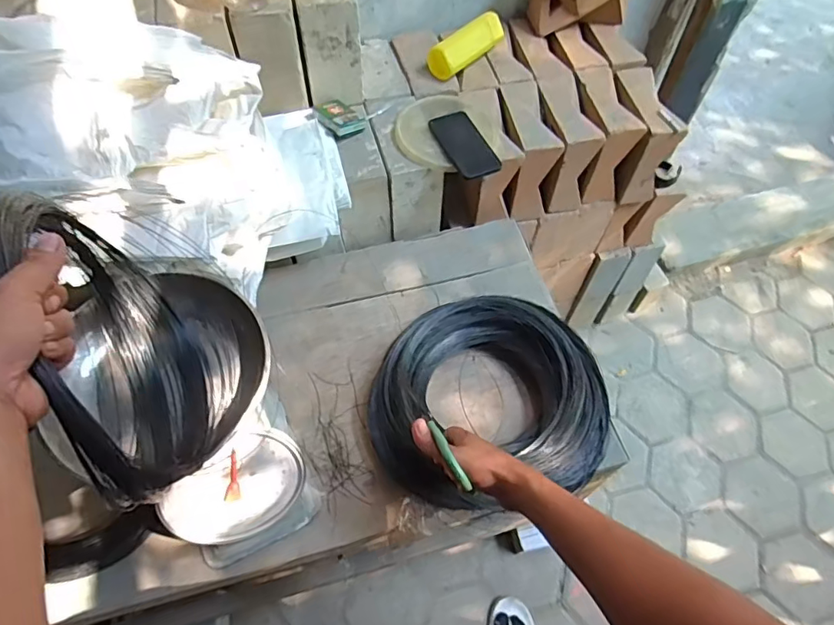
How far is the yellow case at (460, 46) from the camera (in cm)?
108.3
